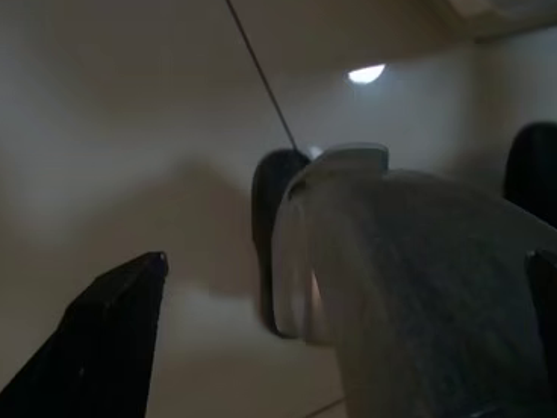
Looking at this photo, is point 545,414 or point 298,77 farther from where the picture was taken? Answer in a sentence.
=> It would be point 298,77.
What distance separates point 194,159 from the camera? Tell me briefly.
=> Roughly 590 millimeters.
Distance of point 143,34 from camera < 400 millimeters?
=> Nope.
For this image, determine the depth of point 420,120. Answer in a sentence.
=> The camera is 610 millimeters from point 420,120.
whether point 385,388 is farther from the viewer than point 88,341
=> Yep.
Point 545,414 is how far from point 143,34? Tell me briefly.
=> Straight line: 540 millimeters.
